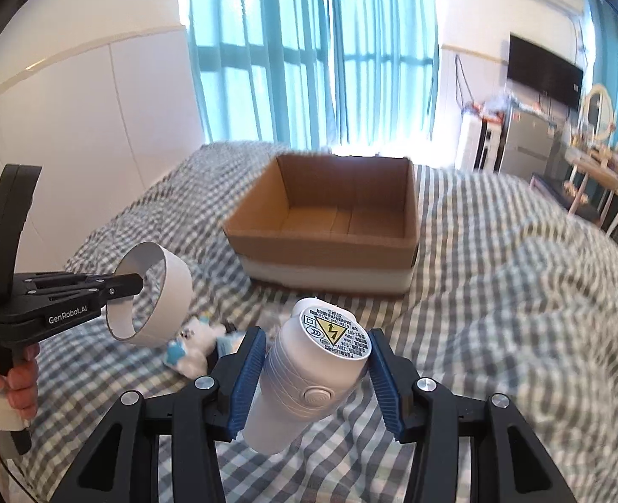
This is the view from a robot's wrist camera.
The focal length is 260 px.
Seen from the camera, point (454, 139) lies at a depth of 185 centimeters.
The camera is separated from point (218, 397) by 7 centimeters.
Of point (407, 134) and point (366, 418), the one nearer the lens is point (366, 418).
